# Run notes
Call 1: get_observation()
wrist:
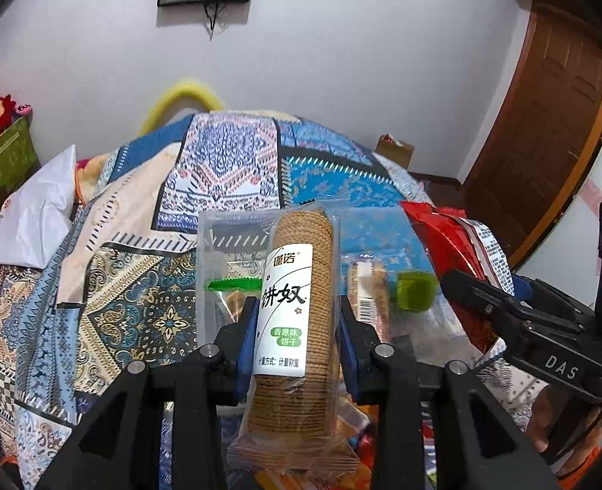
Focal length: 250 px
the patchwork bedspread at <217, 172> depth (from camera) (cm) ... 33.7
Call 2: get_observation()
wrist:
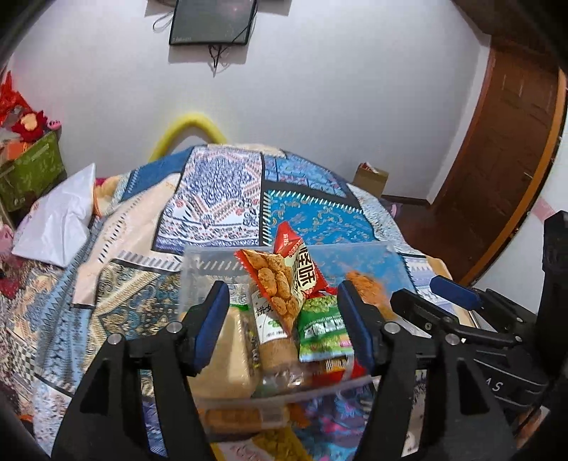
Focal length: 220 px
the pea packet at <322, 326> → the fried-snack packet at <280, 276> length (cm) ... 5.9
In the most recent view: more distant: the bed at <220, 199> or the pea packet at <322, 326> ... bed
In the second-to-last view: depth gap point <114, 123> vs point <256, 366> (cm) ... 78.4
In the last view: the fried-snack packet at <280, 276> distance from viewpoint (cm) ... 16.9
